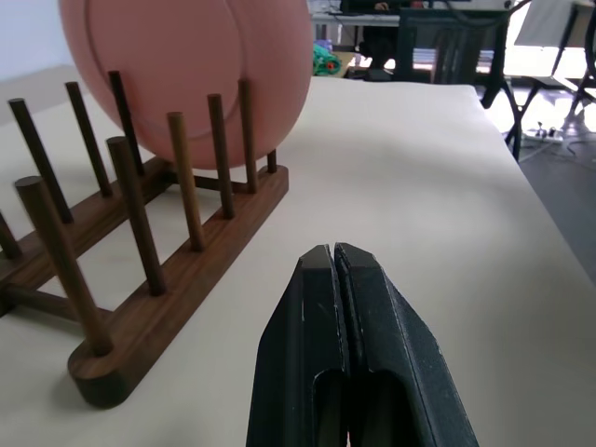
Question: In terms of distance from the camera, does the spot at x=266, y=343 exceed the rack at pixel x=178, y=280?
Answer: no

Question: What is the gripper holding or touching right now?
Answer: The gripper is closed and isn't holding anything.

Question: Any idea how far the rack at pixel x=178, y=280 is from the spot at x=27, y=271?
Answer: 93 mm

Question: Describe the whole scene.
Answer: A closed black gripper points out over a long white table. To the left, a pink plate stands upright in a dark wooden rack with two rows of pegs. In the background there are dark chairs, another table and some cables on a grey floor.

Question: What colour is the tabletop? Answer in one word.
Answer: White

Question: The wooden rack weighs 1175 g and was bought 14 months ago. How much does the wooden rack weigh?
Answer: 1175 g

